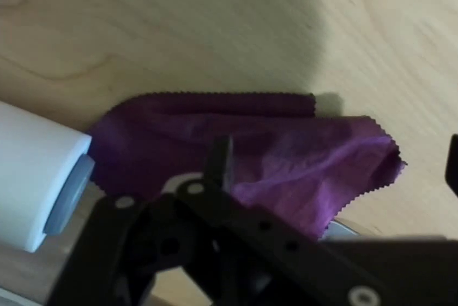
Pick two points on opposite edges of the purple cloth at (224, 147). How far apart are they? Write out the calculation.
Physical size ≈ 18.7 cm
Edges: (99, 121), (391, 183)
Apparent size = √((391 - 99)² + (183 - 121)²) = 299 px
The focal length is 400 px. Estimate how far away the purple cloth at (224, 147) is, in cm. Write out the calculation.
Depth = focal length · physical size / apparent size = 400 · 18.7 / 299 = 25.0 cm
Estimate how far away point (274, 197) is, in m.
0.268
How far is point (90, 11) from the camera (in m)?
0.208
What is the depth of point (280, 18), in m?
0.214
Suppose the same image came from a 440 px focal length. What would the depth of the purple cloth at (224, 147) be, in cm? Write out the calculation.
Depth = focal length · physical size / apparent size = 440 · 18.7 / 299 = 27.5 cm
